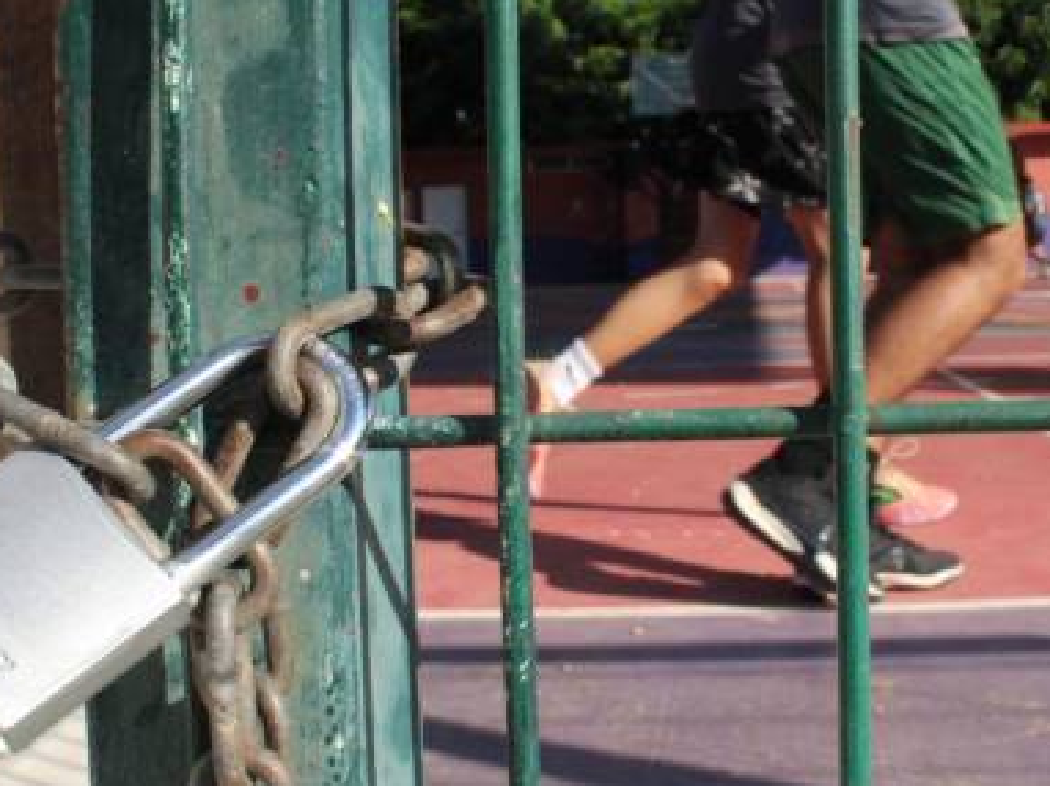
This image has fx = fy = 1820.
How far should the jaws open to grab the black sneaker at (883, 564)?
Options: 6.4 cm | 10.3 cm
10.3 cm
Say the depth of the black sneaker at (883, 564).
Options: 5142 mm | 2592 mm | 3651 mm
2592 mm
